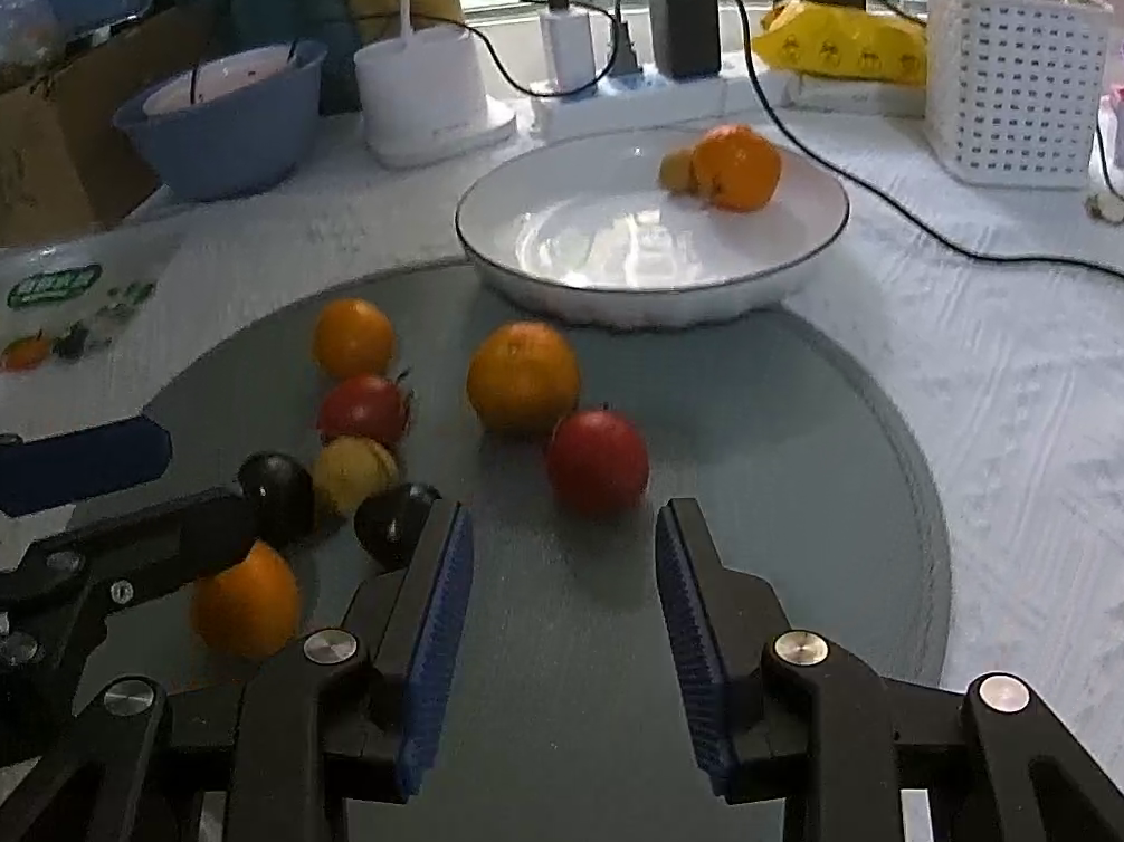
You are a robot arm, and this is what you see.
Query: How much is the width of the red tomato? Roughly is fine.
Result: 0.03 m
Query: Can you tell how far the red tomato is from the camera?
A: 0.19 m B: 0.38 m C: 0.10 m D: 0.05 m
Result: A
